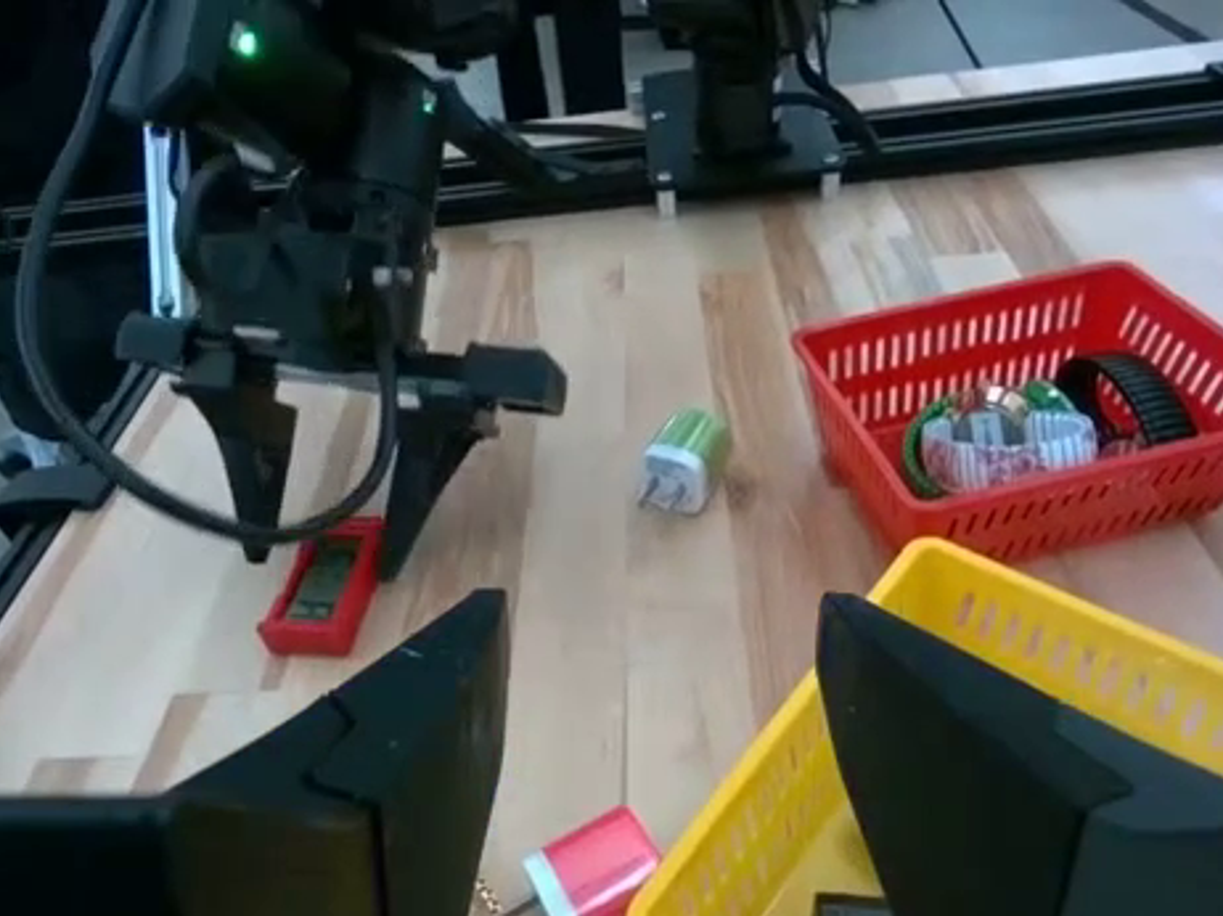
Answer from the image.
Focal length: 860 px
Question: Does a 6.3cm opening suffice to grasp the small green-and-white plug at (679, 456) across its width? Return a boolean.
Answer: true

